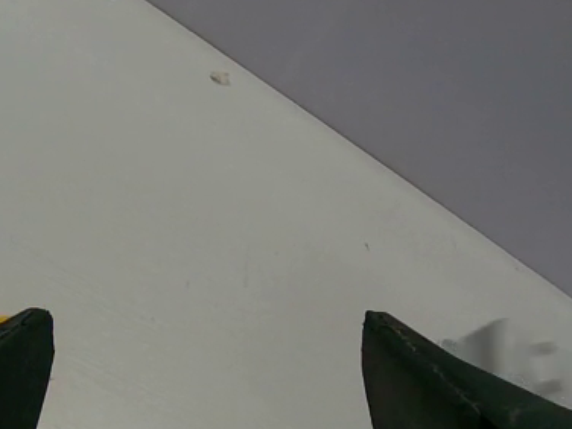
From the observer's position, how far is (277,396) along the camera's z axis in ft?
1.666

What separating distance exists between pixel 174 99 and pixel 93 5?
144 millimetres

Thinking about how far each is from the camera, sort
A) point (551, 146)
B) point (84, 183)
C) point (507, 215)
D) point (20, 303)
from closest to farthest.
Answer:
point (20, 303) → point (84, 183) → point (551, 146) → point (507, 215)

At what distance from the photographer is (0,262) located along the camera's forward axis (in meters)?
0.428

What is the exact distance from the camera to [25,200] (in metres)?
0.472

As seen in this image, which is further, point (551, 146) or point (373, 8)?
point (551, 146)

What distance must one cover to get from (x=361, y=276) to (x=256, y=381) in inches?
8.29

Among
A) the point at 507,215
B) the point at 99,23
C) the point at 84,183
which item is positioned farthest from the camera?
the point at 507,215

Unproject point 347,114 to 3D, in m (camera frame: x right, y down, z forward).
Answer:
(0.077, -0.126, 0.788)

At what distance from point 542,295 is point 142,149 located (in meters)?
0.615

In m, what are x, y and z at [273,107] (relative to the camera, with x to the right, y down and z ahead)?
(-0.018, -0.132, 0.757)

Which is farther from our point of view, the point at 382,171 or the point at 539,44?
the point at 382,171

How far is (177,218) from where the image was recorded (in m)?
0.559

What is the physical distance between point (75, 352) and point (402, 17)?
1.665ft

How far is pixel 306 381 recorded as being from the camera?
537 millimetres

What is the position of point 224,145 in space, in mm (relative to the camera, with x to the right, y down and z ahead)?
(-69, -75, 659)

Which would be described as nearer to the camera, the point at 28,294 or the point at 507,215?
the point at 28,294

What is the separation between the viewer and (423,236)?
0.789m

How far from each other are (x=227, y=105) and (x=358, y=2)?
184 millimetres

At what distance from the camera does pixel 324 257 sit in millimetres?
649

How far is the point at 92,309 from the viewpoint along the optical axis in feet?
1.478

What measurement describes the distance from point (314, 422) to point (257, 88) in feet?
1.378

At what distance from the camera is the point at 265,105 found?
0.750 meters
